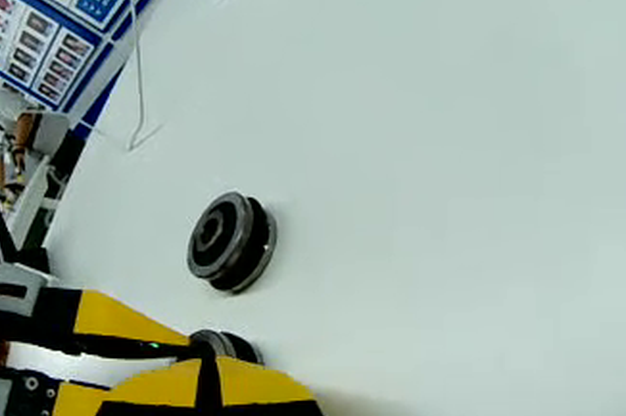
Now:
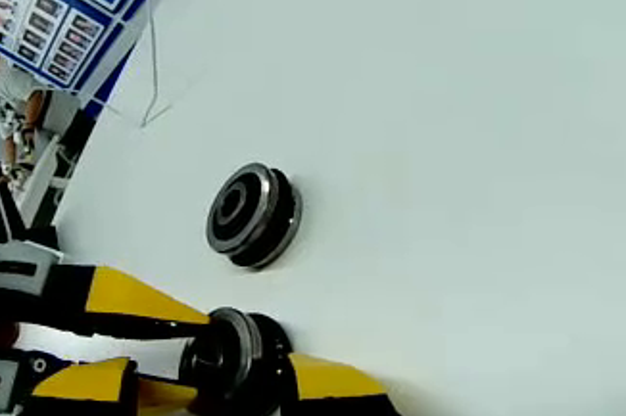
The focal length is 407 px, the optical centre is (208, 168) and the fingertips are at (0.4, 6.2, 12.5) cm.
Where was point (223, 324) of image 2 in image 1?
[203, 346]
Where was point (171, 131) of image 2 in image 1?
[157, 155]
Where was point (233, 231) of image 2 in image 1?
[211, 256]
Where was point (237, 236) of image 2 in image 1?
[215, 262]
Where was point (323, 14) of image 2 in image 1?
[301, 42]
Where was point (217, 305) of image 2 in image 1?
[197, 328]
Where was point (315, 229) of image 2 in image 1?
[290, 254]
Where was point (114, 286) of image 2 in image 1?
[100, 309]
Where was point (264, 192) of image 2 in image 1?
[239, 220]
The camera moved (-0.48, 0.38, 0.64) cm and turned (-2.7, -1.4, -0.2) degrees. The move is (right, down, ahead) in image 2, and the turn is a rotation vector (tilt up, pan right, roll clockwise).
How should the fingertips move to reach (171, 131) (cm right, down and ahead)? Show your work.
In image 1: (157, 155)
Lens distortion: small
Without the rotation = (157, 155) rotated by (2.7, 1.4, 0.2) degrees = (167, 136)
Disparity in y = 136 - 131 = 5 px, too small to triangulate
Estimated depth: about 36.3 cm
Right of the camera = (x - centre x) * depth / focal length = (171 - 208) * 36.3 / 407 = -3.3 cm
Down from the camera = (y - centre y) * depth / focal length = (131 - 168) * 36.3 / 407 = -3.3 cm
From the fingertips = (right, down, depth) - fingertips = (-3.3, -3.3, 36.3) - (0.4, 6.2, 12.5) = (-3.7, -9.5, 23.8) cm
Between the fingers? no
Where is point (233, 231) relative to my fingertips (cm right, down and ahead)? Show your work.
In image 1: (211, 256)
Lens distortion: small
Without the rotation = (211, 256) rotated by (2.7, 1.4, 0.2) degrees = (221, 236)
Disparity in x = 221 - 233 = -12 px
Pixels from centre = 221 - 208 = 13 px
Depth = (focal length * move right - pixels from centre * move ahead) / disparity = (407 * (-0.48) - 13 * 0.64) / (-12) = (-195.36 - 8.32) / (-12) = -203.68 / (-12) = 17.0 cm
Right of the camera = (x - centre x) * depth / focal length = (233 - 208) * 17.0 / 407 = 1.0 cm
Down from the camera = (y - centre y) * depth / focal length = (231 - 168) * 17.0 / 407 = 2.6 cm
From the fingertips = (right, down, depth) - fingertips = (1.0, 2.6, 17.0) - (0.4, 6.2, 12.5) = (0.6, -3.6, 4.5) cm
Between the fingers? no
